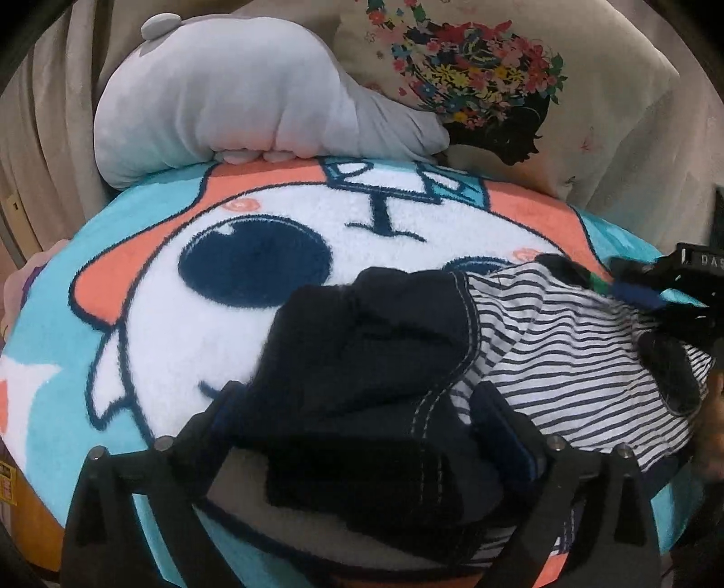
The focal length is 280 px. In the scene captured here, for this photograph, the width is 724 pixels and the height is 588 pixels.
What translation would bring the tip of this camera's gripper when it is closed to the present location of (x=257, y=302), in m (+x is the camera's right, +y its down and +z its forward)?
(-0.054, -0.035, 0.009)

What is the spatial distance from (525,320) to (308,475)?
0.420 ft

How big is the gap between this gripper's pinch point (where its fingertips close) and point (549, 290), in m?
0.123

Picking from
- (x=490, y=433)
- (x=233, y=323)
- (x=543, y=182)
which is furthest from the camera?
(x=543, y=182)

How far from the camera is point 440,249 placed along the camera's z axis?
180mm

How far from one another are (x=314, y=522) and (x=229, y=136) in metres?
0.308

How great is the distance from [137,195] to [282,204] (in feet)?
0.653

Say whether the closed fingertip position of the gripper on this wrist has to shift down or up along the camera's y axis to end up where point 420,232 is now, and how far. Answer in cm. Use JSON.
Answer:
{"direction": "up", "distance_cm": 8.6}

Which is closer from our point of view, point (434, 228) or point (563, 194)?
point (434, 228)

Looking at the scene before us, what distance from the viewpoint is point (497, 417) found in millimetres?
84

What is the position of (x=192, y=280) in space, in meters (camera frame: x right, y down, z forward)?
(-0.102, -0.014, 0.147)

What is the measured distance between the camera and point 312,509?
76 mm

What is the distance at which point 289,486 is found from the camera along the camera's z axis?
0.081m

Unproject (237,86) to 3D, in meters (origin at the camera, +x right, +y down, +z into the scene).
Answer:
(-0.109, -0.194, 0.174)

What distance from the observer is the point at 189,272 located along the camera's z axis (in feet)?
0.494

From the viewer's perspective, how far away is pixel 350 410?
9.3 centimetres

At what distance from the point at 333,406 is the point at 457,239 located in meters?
0.149

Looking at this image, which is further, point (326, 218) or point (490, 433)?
point (326, 218)

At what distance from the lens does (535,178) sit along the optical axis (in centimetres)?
25.0

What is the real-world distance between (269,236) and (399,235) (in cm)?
9.0

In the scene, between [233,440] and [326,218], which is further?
[326,218]

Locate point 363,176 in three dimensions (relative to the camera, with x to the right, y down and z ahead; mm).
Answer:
(4, -120, 243)

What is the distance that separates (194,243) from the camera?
0.170 m

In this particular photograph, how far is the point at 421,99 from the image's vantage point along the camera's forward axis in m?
0.211

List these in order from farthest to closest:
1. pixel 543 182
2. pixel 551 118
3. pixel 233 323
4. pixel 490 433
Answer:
pixel 543 182, pixel 551 118, pixel 233 323, pixel 490 433

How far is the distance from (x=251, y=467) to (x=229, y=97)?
277 mm

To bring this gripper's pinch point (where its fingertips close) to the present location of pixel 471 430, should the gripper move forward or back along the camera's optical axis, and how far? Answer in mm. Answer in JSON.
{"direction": "back", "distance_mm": 34}
